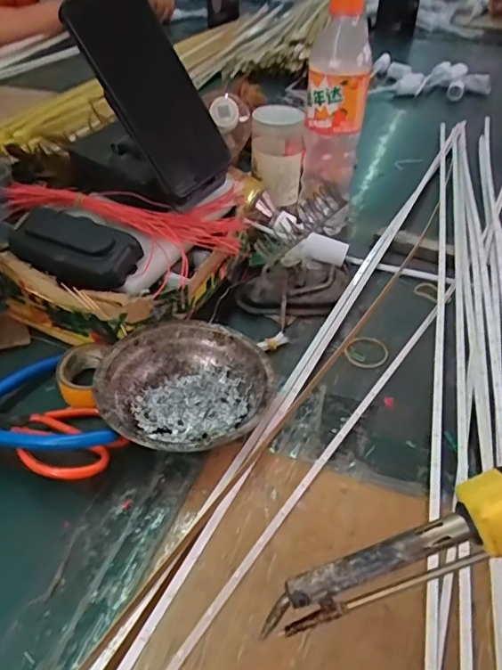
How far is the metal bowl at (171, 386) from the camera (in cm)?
39.8
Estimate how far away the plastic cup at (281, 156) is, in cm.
61.0
